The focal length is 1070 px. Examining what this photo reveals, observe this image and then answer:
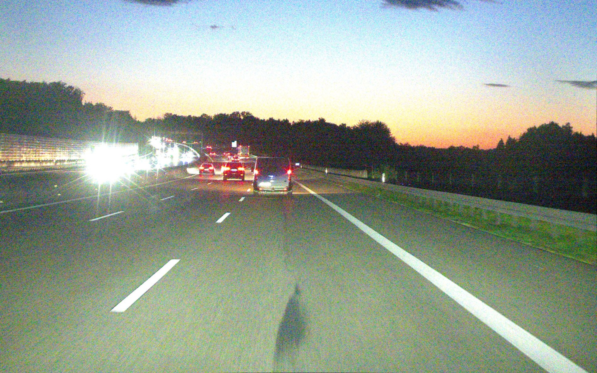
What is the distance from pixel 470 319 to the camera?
1103cm

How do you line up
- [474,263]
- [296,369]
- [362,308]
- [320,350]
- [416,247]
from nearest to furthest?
[296,369]
[320,350]
[362,308]
[474,263]
[416,247]

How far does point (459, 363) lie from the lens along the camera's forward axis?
8.51 meters

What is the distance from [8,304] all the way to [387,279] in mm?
5467

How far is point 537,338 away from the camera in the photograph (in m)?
9.82

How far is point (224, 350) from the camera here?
897 cm

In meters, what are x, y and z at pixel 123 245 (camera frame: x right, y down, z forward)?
(-3.28, 1.18, 20.25)

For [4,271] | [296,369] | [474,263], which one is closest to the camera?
[296,369]

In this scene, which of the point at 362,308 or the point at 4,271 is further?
the point at 4,271

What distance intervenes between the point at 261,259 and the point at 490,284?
181 inches

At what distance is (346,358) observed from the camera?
862 centimetres

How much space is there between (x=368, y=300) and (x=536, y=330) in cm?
257

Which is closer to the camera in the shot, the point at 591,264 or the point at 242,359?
the point at 242,359

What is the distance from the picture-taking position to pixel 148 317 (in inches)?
425

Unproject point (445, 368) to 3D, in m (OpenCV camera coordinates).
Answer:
(1.15, 1.43, 8.23)

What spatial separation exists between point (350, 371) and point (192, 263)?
29.1ft

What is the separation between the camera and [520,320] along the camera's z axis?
11.0 meters

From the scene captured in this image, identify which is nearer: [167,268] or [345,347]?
[345,347]

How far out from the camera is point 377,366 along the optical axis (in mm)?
8279

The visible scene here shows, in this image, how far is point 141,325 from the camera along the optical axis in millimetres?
10355

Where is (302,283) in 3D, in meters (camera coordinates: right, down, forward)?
(0.07, 1.33, 14.14)

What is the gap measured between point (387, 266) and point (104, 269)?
444 centimetres

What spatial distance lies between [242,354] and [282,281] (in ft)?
18.5
